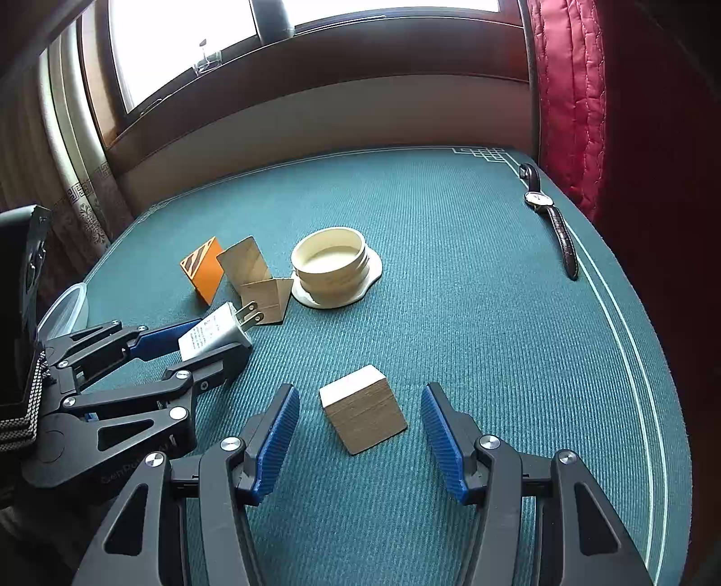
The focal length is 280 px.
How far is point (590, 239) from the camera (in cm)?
17.1
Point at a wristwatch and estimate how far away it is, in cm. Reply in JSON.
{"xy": [556, 220], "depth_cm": 17.0}
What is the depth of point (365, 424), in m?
0.11
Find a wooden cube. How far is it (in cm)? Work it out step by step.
Location: (362, 408)
Endpoints: (331, 424), (394, 394)
Size in the image = √((394 - 331)² + (424 - 394)²) = 70 px
Real size ≈ 2.9 cm
Depth = focal length × real size / size in the image = 280 × 2.9 / 70 = 11.6 cm
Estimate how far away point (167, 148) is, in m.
0.44
